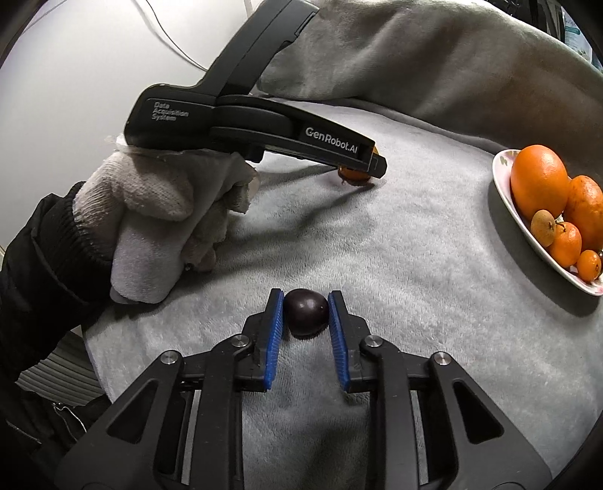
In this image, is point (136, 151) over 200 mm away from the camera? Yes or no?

No.

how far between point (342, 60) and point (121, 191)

Approximately 328 mm.

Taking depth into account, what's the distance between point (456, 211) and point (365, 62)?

Approximately 235 mm.

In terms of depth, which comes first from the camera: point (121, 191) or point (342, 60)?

Point (121, 191).

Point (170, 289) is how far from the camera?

Approximately 140 mm.

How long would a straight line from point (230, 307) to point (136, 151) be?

Approximately 103 mm.

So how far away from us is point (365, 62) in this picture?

Approximately 241 mm.

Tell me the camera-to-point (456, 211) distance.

Approximately 159 mm.

